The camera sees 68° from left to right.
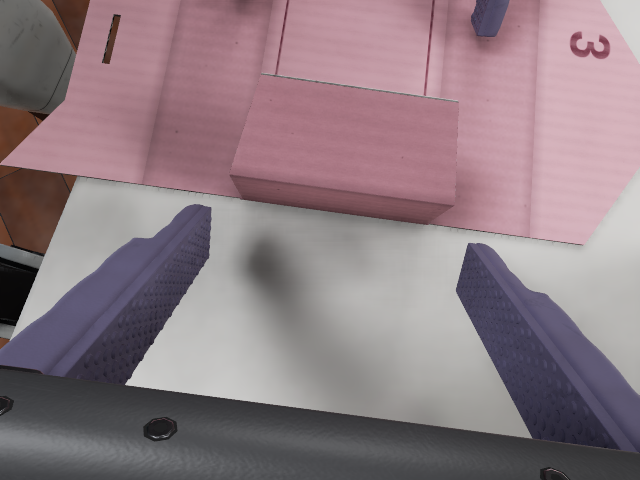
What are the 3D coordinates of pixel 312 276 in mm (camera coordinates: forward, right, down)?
(248, -4, 19)

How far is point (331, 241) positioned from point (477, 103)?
115mm

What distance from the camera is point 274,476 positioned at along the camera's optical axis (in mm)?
64

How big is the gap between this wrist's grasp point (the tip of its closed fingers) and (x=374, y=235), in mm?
51

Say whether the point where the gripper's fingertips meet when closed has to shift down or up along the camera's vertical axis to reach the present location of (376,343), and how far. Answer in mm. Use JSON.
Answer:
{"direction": "down", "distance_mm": 49}

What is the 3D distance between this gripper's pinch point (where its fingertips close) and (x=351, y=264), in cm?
4.4

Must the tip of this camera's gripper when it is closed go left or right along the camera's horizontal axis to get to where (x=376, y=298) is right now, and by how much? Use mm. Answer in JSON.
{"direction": "right", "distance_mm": 22}

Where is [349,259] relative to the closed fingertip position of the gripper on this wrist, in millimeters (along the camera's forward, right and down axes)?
(42, 8, 6)

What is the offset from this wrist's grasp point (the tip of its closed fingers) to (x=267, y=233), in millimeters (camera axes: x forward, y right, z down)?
(43, -35, -8)

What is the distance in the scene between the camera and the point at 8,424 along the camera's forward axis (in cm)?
6.6

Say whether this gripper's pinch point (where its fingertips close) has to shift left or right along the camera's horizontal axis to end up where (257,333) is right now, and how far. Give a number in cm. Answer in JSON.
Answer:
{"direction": "left", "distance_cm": 3.9}

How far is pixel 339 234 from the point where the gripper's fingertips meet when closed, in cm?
4.6

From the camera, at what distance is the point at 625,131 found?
269 mm

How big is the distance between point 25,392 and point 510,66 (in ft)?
0.928

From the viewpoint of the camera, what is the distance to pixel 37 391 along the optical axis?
0.073 meters

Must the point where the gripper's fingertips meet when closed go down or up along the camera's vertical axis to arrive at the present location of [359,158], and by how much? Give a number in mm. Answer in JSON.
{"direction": "up", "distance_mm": 38}

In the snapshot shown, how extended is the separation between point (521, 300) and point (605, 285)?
13.3 centimetres

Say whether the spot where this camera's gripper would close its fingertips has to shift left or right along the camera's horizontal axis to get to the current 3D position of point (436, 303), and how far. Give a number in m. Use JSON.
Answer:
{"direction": "right", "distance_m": 0.054}

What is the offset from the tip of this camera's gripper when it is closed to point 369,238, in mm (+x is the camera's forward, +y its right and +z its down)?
(45, 19, -5)

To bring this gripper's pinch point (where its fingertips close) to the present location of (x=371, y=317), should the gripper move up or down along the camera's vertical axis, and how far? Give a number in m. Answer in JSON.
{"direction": "down", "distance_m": 0.036}
